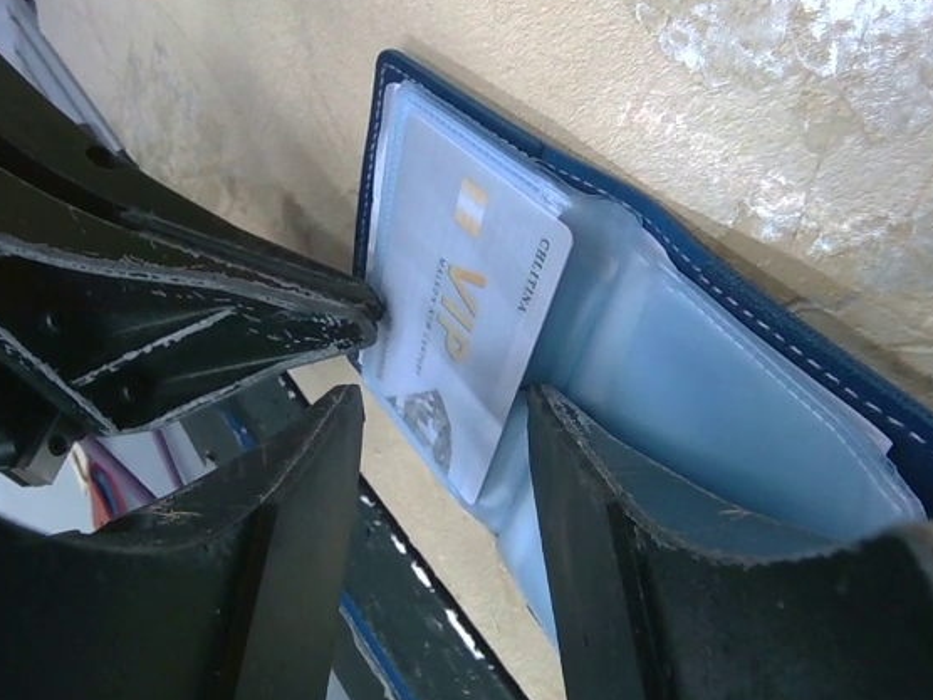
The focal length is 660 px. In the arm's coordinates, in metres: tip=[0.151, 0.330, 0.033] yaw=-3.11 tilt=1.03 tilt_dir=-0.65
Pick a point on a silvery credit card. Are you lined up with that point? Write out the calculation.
Silvery credit card: pixel (470, 242)
Going straight down, the gripper lands at: (475, 389)
Error right in the image ≈ 0.001 m
Error up in the image ≈ 0.035 m
Image right, in the arm's axes = (cos(yaw), sin(yaw)) = (cos(-3.11), sin(-3.11)) = (-1.000, -0.032)
Image up, in the arm's axes = (-sin(yaw), cos(yaw)) = (0.032, -1.000)
Move = error right × image right + error up × image up = 0.001 × (-1.000, -0.032) + 0.035 × (0.032, -1.000) = (0.000, -0.035) m
Goal = tip + move = (0.151, 0.330) + (0.000, -0.035) = (0.151, 0.295) m
Distance to move = √(0.000² + (-0.035)²) = 0.035 m
Lined up (within 0.02 m)? 0.035 ≥ 0.02, so no
